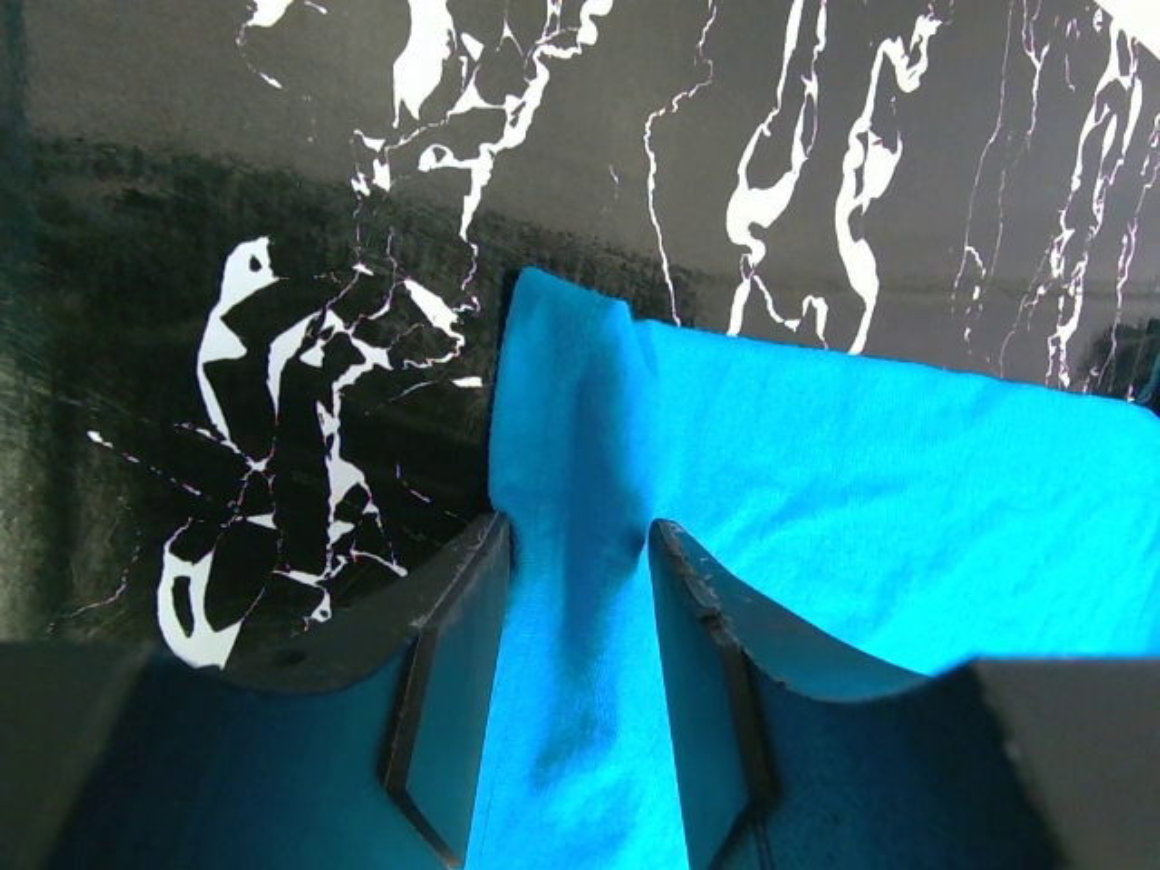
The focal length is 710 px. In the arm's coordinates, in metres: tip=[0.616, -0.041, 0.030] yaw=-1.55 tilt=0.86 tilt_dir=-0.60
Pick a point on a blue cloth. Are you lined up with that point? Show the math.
Blue cloth: at (936, 515)
Spot straight below the gripper: (556, 524)
Offset right in the picture ≈ 0.156 m
Offset up in the picture ≈ -0.024 m
Picture right, in the arm's axes = (cos(yaw), sin(yaw)) = (cos(-1.55), sin(-1.55)) = (0.021, -1.000)
Picture up, in the arm's axes = (-sin(yaw), cos(yaw)) = (1.000, 0.021)
Move = offset right * picture right + offset up * picture up = 0.156 * (0.021, -1.000) + (-0.024) * (1.000, 0.021) = (-0.021, -0.157) m
New position = tip + move = (0.616, -0.041) + (-0.021, -0.157) = (0.595, -0.198) m
Distance to move = sqrt((-0.021)^2 + (-0.157)^2) = 0.158 m
Lined up (within 0.02 m)? 0.158 >= 0.02, so no
